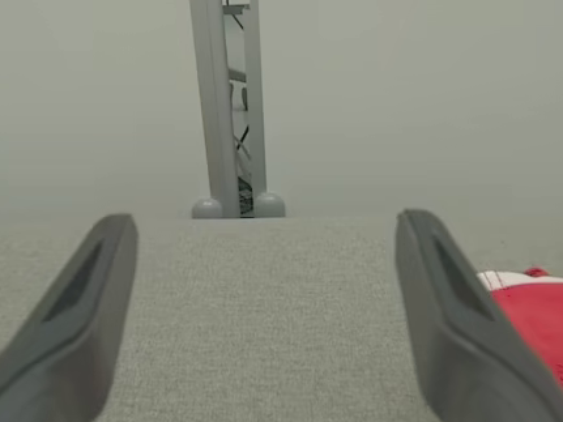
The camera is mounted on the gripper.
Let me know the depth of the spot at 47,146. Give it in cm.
76.2
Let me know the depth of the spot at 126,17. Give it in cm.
69.4
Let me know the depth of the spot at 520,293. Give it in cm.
27.1
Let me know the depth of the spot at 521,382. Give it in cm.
7.6
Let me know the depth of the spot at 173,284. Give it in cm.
40.8
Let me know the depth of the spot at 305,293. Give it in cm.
39.7
